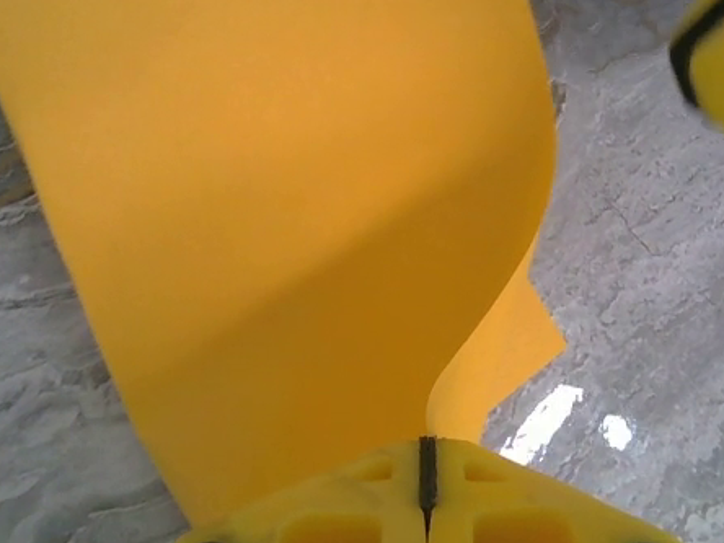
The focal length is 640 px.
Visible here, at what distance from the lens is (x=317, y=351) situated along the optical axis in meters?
0.142

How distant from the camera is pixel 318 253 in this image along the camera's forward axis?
0.476ft

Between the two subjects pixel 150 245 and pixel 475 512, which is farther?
pixel 150 245

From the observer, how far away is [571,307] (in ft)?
0.542

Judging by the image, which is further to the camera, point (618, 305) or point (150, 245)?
point (618, 305)

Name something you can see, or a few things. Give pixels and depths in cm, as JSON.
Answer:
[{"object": "sheet", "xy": [261, 173], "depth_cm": 14.0}]

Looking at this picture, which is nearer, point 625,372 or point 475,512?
point 475,512

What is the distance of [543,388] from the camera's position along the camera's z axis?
16.0 centimetres

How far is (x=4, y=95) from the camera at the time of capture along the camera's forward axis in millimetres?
130

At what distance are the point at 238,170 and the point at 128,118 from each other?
2.4 centimetres

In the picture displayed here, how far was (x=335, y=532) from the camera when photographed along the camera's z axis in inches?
2.85

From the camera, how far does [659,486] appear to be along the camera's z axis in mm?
165

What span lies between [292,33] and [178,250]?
0.173ft

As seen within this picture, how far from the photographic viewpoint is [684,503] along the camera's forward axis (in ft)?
0.547

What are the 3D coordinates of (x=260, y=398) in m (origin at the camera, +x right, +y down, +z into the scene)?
(-0.021, 0.026, 0.137)

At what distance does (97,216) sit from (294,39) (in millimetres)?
55

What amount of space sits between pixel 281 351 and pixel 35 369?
4.7 cm

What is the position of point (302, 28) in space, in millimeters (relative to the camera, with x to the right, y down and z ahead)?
(-13, -53, 140)
